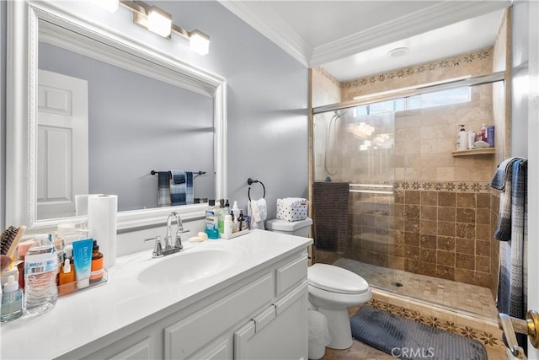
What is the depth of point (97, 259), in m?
0.843
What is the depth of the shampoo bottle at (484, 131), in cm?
244.1
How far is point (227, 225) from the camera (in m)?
1.471
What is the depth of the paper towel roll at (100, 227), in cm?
96.5
